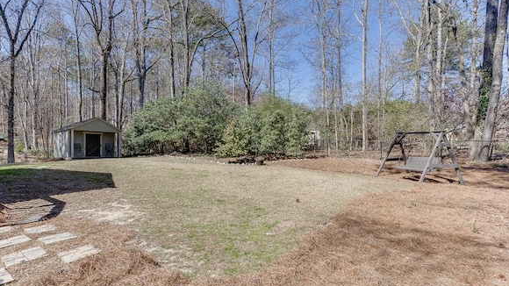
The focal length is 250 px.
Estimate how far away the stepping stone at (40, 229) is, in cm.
302.5
